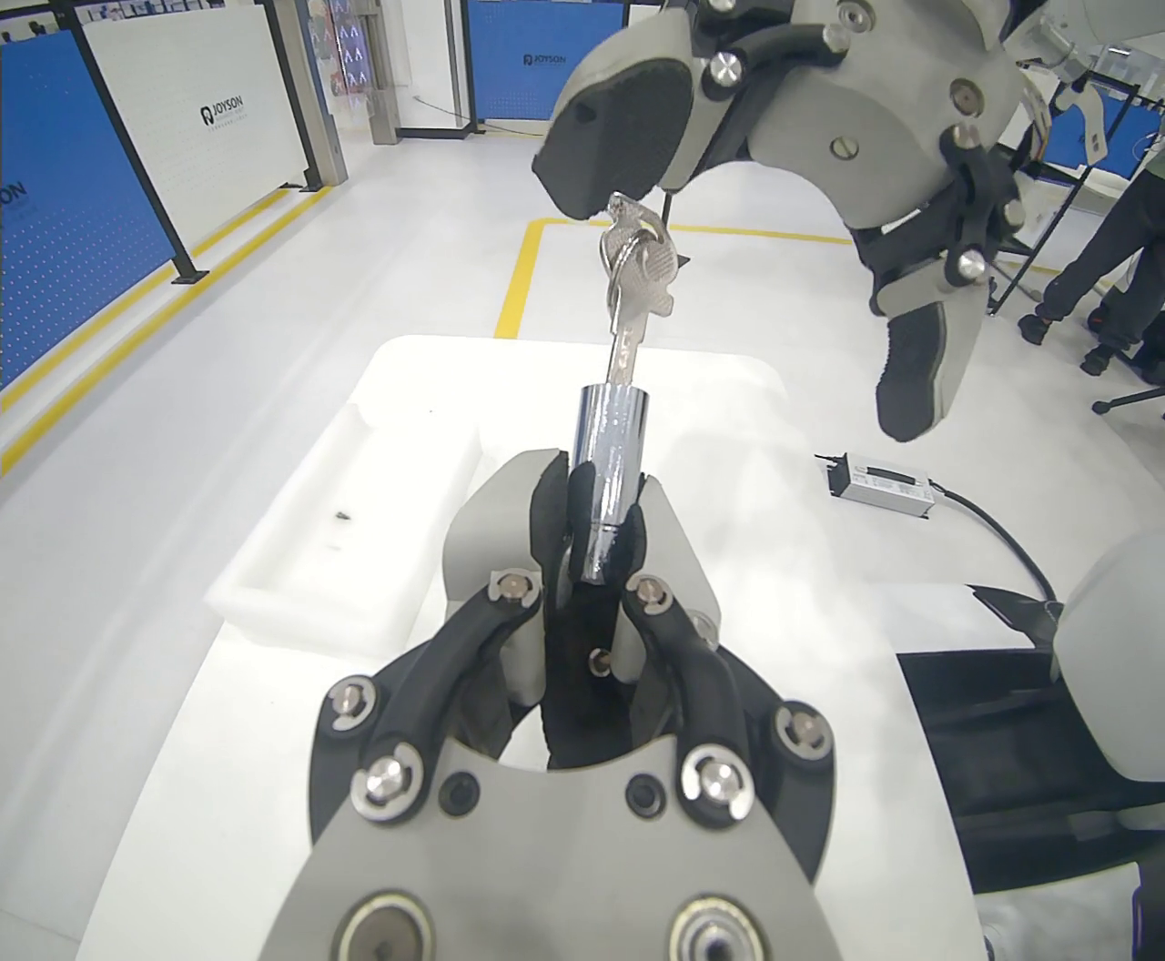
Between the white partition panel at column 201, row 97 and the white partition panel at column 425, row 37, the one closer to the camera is the white partition panel at column 201, row 97.
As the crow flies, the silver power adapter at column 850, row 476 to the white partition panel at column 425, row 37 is 195.5 inches.
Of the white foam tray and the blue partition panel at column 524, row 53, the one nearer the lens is the white foam tray.
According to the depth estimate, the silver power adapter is 50.7 inches from the camera.
